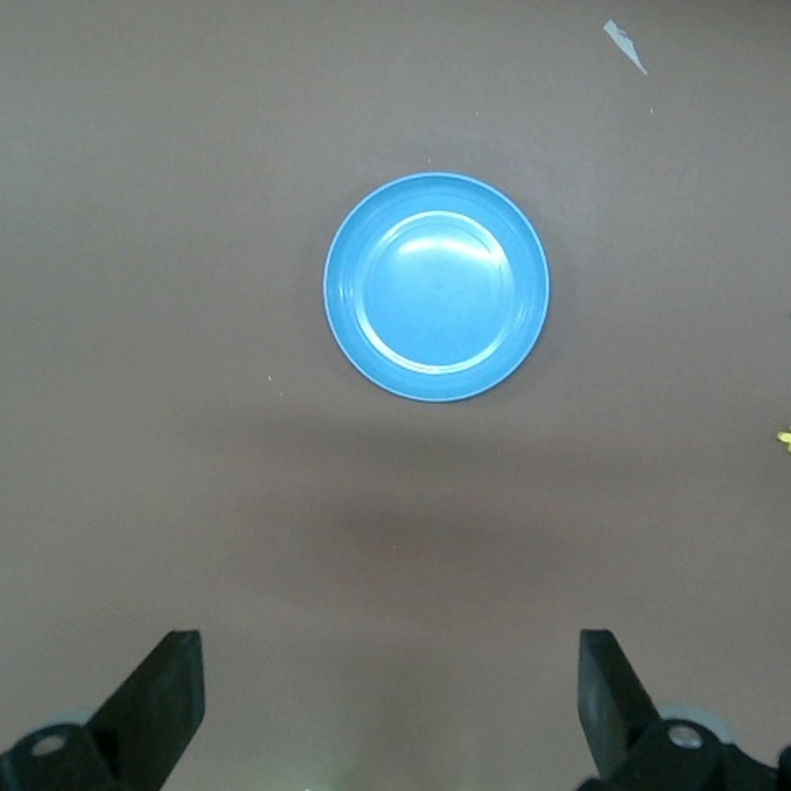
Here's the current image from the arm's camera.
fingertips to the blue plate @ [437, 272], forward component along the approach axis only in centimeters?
42
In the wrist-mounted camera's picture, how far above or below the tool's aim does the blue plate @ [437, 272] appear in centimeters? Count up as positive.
14
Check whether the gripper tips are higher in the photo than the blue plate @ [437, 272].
no
